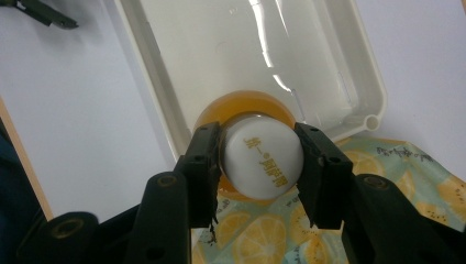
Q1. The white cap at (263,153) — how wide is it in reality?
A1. Approx. 3.1 centimetres.

